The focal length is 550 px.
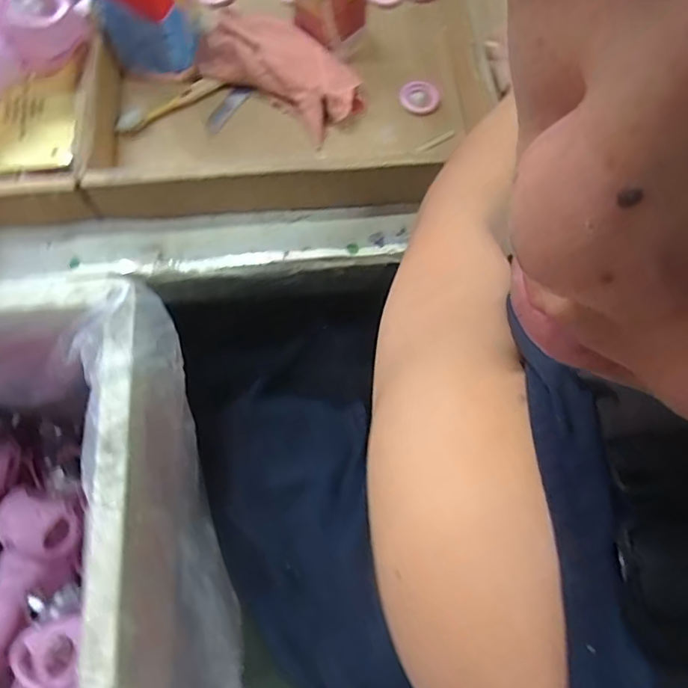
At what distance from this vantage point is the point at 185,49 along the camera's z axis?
0.519 meters

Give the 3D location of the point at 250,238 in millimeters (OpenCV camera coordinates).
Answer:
(-82, -93, 481)

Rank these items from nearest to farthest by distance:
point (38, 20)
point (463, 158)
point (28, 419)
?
point (463, 158) → point (38, 20) → point (28, 419)

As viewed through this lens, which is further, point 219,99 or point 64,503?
point 64,503

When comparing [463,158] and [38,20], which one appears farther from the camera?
[38,20]

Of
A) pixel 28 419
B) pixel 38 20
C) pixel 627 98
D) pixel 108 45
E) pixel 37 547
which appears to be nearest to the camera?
pixel 627 98

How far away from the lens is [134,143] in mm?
505

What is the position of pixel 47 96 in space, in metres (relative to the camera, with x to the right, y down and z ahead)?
(-0.268, -0.224, 0.493)

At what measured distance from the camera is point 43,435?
0.709 meters

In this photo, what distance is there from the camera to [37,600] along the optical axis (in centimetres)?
62.3

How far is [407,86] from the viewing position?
1.754 feet

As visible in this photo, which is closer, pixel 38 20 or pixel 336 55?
pixel 38 20

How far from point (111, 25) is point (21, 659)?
0.663 m

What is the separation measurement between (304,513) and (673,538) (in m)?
0.392

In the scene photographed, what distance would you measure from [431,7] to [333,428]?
17.97 inches

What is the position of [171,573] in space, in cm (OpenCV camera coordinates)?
(-15.6, 20.8, 49.4)

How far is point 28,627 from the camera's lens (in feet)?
2.012

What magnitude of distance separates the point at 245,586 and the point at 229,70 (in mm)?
475

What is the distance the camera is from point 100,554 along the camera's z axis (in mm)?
373

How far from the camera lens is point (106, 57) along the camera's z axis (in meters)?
0.505

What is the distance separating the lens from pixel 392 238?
0.484 meters

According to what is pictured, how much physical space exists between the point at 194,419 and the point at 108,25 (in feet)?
1.193

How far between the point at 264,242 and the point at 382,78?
20.9cm
